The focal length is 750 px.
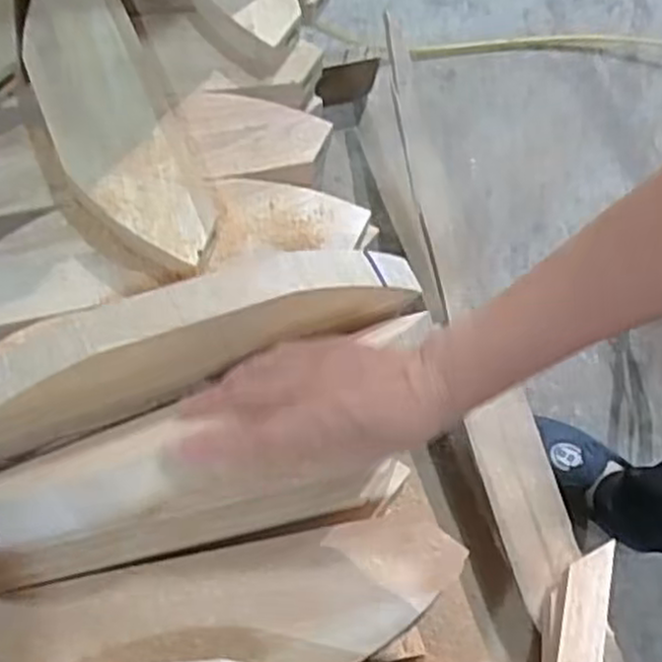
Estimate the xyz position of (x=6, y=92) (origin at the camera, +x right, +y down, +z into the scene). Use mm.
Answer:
(-266, -195, 629)

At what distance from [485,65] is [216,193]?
2.513ft

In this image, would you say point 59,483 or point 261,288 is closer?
point 59,483

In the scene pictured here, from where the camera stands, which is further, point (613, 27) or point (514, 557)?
point (613, 27)

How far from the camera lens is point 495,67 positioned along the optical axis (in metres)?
1.229

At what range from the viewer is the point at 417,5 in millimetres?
1271

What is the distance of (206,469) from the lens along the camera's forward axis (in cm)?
42.1

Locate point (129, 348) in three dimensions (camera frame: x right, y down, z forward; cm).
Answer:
(-12.2, 1.1, 45.6)

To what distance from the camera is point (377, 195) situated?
3.645 ft

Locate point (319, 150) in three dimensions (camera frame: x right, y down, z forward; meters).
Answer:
(-0.010, -0.153, 0.654)

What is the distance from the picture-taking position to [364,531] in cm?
50.5

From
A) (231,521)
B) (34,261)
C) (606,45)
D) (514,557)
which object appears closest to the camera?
(231,521)

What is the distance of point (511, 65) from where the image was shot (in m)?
1.235

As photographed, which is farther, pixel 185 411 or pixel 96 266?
pixel 96 266

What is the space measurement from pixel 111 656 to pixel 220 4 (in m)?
0.530

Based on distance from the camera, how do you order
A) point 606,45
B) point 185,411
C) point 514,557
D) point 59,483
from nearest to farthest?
point 59,483 → point 185,411 → point 514,557 → point 606,45

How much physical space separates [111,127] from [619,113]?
89.9cm

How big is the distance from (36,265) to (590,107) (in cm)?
96.1

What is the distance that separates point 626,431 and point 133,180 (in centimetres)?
72.0

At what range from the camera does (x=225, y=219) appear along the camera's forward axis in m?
0.601

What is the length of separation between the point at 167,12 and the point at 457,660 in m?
0.735

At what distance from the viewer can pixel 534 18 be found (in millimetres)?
1289

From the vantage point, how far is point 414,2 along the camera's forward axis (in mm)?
1274
